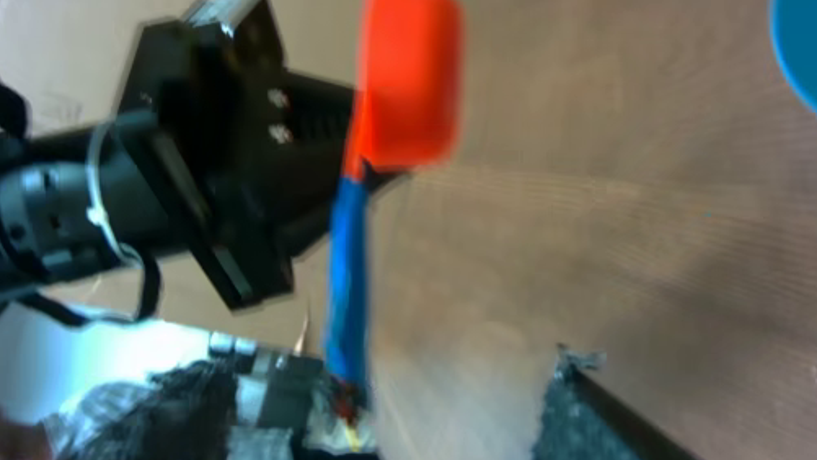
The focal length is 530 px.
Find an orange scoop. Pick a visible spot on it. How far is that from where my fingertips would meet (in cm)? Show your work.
Where the fingertips would meet: at (392, 389), depth ≈ 9.5 cm
Orange scoop: at (403, 126), depth ≈ 15.8 cm
Ahead = object depth - fingertip depth = 15.8 - 9.5 = 6.3 cm
Right of the fingertips ≈ 0.3 cm
Down from the fingertips ≈ -5.5 cm
Distance = √(ahead² + right² + down²) = √(6.3² + 0.3² + (-5.5)²) = 8.4 cm
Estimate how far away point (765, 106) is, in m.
0.33
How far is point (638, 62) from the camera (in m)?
0.46
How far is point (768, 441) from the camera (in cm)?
28.1
